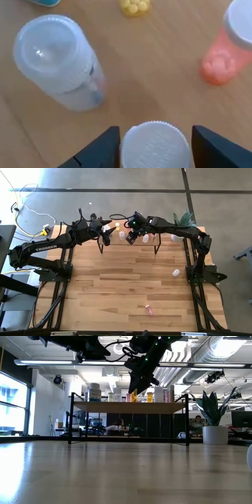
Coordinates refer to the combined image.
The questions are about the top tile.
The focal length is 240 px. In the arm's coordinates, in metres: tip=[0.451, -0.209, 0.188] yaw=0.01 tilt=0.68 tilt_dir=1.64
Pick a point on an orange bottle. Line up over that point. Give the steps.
Orange bottle: pixel (153, 157)
Spot straight below the gripper: (159, 135)
Error right in the image ~ -0.004 m
Error up in the image ~ -0.011 m
Image right, in the arm's axes = (cos(yaw), sin(yaw)) = (cos(0.01), sin(0.01)) = (1.000, 0.010)
Image up, in the arm's axes = (-sin(yaw), cos(yaw)) = (-0.010, 1.000)
Move = error right * image right + error up * image up = -0.004 * (1.000, 0.010) + (-0.011) * (-0.010, 1.000) = (-0.004, -0.011) m
Target = tip + move = (0.451, -0.209) + (-0.004, -0.011) = (0.447, -0.220) m
Distance to move = sqrt((-0.004)**2 + (-0.011)**2) = 0.012 m
Lined up before moving (within 0.02 m)? 0.012 < 0.02, so yes
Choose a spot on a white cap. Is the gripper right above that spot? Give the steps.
White cap: pixel (243, 35)
Spot straight below the gripper: (159, 135)
Error right in the image ~ 0.035 m
Error up in the image ~ 0.040 m
Image right, in the arm's axes = (cos(yaw), sin(yaw)) = (cos(0.01), sin(0.01)) = (1.000, 0.010)
Image up, in the arm's axes = (-sin(yaw), cos(yaw)) = (-0.010, 1.000)
Move = error right * image right + error up * image up = 0.035 * (1.000, 0.010) + 0.040 * (-0.010, 1.000) = (0.035, 0.040) m
Target = tip + move = (0.451, -0.209) + (0.035, 0.040) = (0.486, -0.169) m
Distance to move = sqrt(0.035**2 + 0.040**2) = 0.053 m
Lined up (within 0.02 m)? 0.053 >= 0.02, so no
